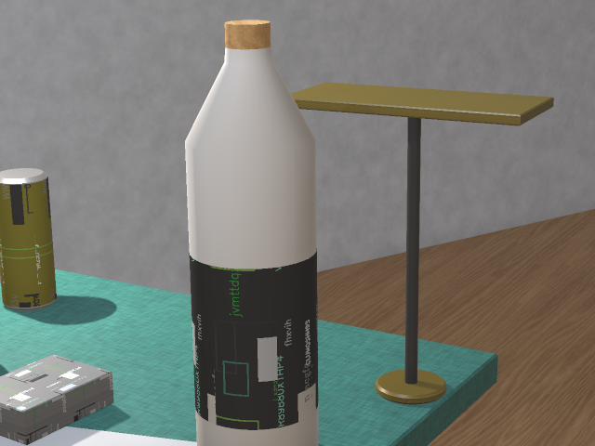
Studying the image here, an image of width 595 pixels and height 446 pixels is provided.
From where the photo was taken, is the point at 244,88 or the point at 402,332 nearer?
the point at 244,88

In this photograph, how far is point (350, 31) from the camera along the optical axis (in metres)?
3.755

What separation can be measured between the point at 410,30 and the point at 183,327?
9.526ft

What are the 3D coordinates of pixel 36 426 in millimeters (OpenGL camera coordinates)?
(-194, -151, -889)

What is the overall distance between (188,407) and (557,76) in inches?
141.75

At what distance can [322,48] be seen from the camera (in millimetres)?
3709

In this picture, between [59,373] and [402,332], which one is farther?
[402,332]

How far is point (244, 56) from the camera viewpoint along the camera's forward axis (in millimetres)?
773

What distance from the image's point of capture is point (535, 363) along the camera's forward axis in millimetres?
3112

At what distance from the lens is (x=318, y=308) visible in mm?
3552

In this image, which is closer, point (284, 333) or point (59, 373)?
point (284, 333)

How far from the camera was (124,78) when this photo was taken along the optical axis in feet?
10.967

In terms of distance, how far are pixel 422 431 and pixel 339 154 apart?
293.7cm

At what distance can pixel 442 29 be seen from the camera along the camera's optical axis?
156.40 inches

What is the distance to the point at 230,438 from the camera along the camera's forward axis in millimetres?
819

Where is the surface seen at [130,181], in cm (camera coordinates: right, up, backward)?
(-47.9, 11.9, -342.4)

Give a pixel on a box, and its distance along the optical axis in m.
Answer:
(50, 397), 0.901 m

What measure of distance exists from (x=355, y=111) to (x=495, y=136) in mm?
3401
